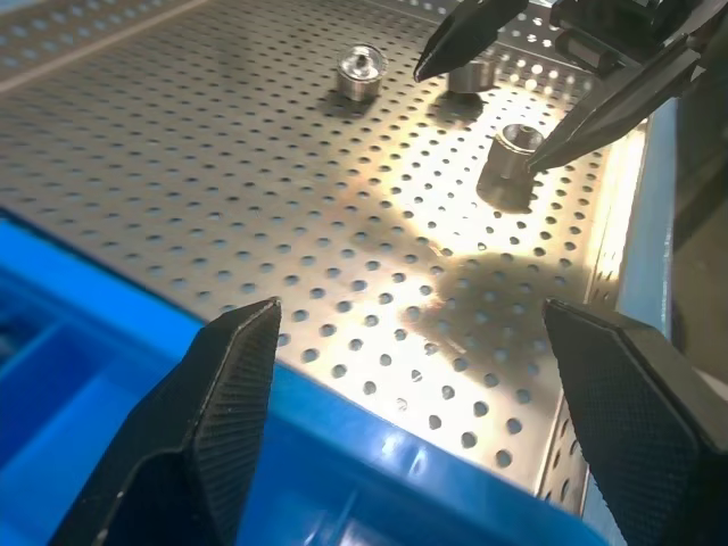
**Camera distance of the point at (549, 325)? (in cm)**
Around 10.3 cm.

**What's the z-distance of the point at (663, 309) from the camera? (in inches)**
Around 8.8 in.

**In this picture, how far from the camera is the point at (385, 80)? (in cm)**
Around 35.4 cm.

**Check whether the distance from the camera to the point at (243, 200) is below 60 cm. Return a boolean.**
True

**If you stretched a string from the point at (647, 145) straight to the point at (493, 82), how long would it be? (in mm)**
Around 118 mm.

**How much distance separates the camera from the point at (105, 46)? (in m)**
Around 0.350 m.

